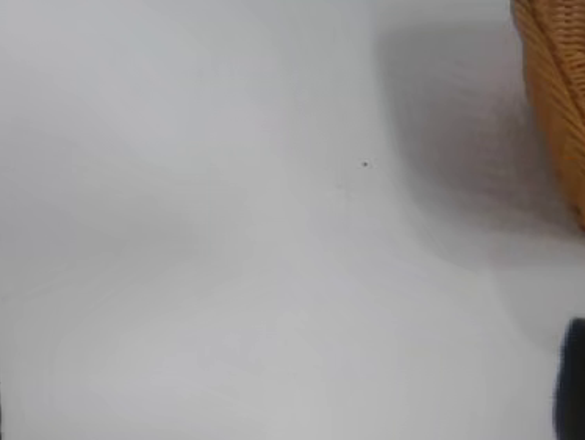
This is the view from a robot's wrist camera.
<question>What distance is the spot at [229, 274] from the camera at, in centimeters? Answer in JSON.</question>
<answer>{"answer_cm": 42.9}</answer>
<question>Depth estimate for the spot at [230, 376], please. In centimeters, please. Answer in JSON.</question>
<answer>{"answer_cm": 39.0}</answer>
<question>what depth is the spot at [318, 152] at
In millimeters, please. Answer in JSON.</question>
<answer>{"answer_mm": 491}</answer>
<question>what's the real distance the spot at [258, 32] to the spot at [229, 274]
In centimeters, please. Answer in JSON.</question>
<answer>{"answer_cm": 20.8}</answer>
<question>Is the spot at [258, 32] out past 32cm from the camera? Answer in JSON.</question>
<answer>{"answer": true}</answer>
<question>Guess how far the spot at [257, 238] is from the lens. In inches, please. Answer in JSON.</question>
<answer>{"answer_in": 17.6}</answer>
